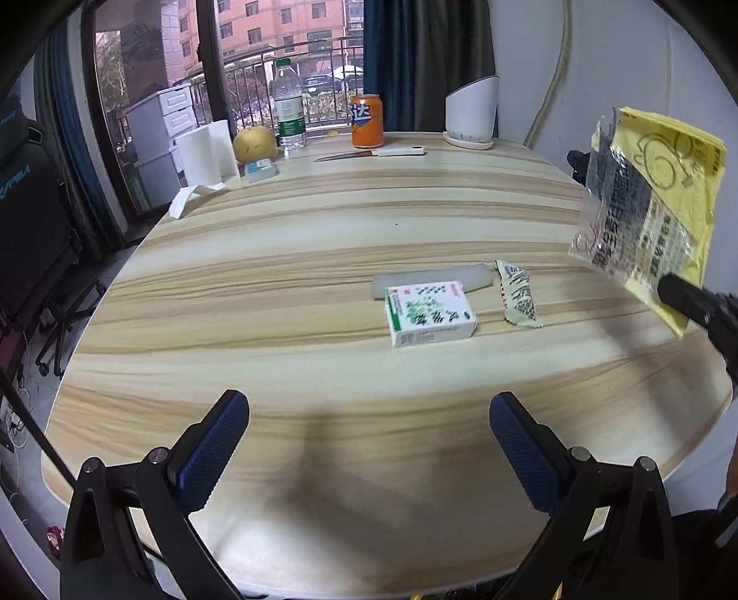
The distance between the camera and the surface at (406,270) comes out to 9.3 inches.
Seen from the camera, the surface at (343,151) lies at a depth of 19.2 inches.
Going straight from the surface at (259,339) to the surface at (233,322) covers 1.3 inches.
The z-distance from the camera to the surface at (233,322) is 8.1 inches.
